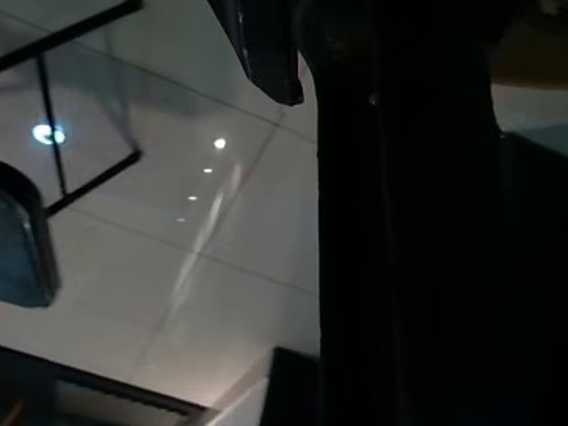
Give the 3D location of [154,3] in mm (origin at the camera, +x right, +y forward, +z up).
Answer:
(-206, 974, 334)

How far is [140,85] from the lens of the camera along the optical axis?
113.3 cm

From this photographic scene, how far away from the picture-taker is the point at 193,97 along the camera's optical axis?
1138mm

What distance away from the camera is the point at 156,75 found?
110.8 cm

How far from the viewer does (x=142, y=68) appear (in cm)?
109.5

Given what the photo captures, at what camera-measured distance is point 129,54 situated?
42.17 inches

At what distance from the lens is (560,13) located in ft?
2.600

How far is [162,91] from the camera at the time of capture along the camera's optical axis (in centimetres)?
113.6

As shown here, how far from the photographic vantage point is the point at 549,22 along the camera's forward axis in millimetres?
799

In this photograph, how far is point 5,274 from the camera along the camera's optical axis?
0.988 metres
